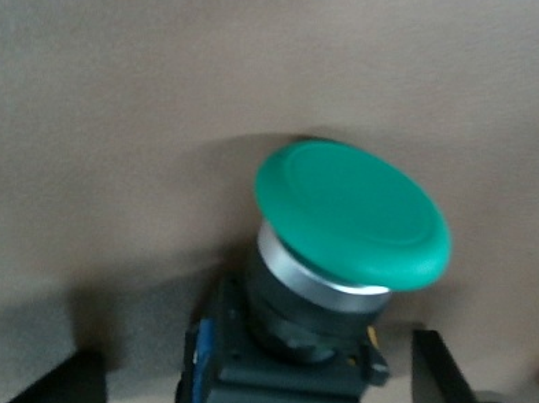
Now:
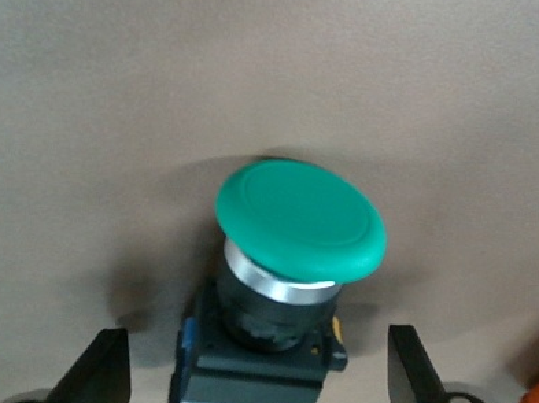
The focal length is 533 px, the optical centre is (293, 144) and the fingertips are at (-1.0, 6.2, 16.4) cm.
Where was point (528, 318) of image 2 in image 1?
out of view
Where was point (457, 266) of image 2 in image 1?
[499, 268]
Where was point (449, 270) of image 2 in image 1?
[490, 272]
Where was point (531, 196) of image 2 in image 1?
out of view
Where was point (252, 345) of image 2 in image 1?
[283, 355]
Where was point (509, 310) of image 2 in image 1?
out of view
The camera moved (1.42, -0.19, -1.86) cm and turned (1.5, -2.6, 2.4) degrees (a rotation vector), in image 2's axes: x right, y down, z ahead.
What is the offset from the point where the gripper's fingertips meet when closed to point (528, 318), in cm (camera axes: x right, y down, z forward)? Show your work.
In image 1: out of view, so can't triangulate
Estimated depth ≈ 16.6 cm
Right of the camera = (x - centre x) · depth / focal length = (528 - 293) · 16.6 / 533 = 7.3 cm
Down from the camera = (y - centre y) · depth / focal length = (318 - 144) · 16.6 / 533 = 5.4 cm
Offset = (right, down, depth) - fingertips = (7.3, 5.4, 16.6) - (-1.0, 6.2, 16.4) = (8.3, -0.8, 0.2) cm
Between the fingers? no
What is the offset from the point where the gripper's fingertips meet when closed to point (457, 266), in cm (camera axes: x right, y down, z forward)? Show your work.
In image 1: (499, 268)
Lens distortion: small
With the camera's turn undone = (499, 268) rotated by (-1.5, 2.6, -2.4) degrees = (534, 276)
Shift in x = 534 - 457 = 77 px
Pixels from centre = 534 - 293 = 241 px
Depth = (focal length · move right - pixels from centre · move ahead) / shift = (533 · 1.42 - 241 · (-1.86)) / 77 = (756.86 - (-448.26)) / 77 = 1205.12 / 77 = 15.7 cm
Right of the camera = (x - centre x) · depth / focal length = (457 - 293) · 15.7 / 533 = 4.8 cm
Down from the camera = (y - centre y) · depth / focal length = (266 - 144) · 15.7 / 533 = 3.6 cm
Offset = (right, down, depth) - fingertips = (4.8, 3.6, 15.7) - (-1.0, 6.2, 16.4) = (5.8, -2.6, -0.7) cm
Between the fingers? no
